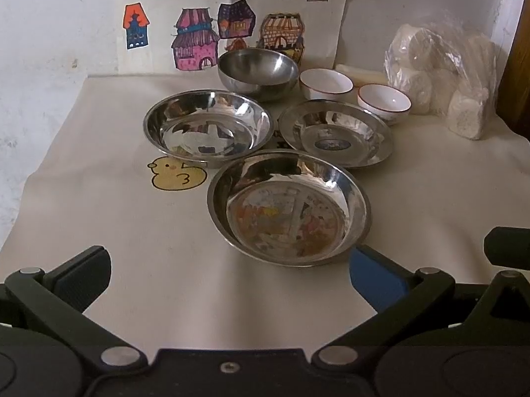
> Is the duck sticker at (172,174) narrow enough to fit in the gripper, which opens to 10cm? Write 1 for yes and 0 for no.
1
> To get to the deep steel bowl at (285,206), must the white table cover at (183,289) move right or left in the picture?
Right.
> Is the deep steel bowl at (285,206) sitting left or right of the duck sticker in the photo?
Right.
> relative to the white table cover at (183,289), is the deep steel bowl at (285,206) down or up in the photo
Up.
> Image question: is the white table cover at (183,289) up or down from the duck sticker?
Down.
